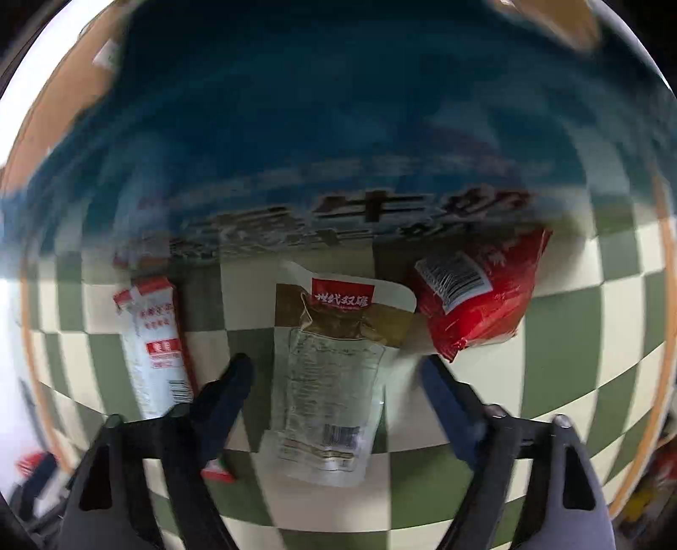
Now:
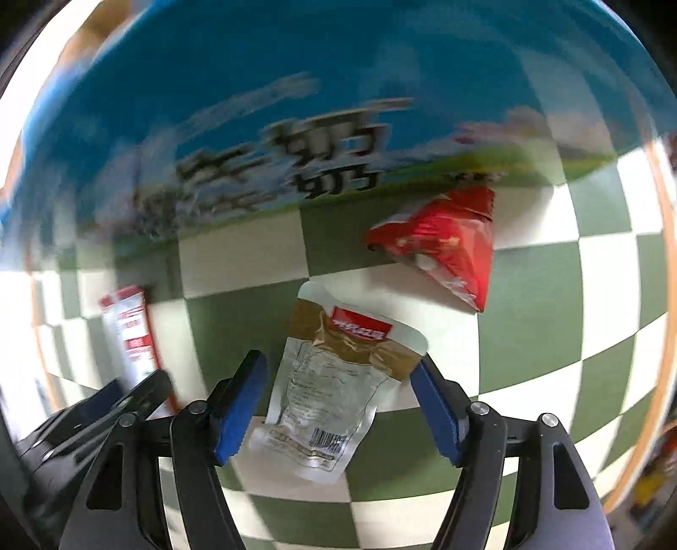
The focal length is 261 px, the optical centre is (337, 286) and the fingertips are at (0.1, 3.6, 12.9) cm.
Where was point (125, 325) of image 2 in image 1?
[149, 325]
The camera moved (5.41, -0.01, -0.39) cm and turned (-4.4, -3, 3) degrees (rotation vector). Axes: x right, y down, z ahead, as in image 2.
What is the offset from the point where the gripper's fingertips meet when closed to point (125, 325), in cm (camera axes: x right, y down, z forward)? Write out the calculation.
Same point in image 1: (149, 325)
Lens distortion: too large to triangulate
Depth by eye: about 13.5 cm
Right of the camera: about -14.7 cm
Down from the camera: about 2.7 cm
From the fingertips = (right, down, depth) - fingertips = (-14.7, 2.7, 13.5) - (0.1, 3.6, 12.9) = (-14.8, -0.9, 0.6) cm
Would the fingertips close on that exact spot? no
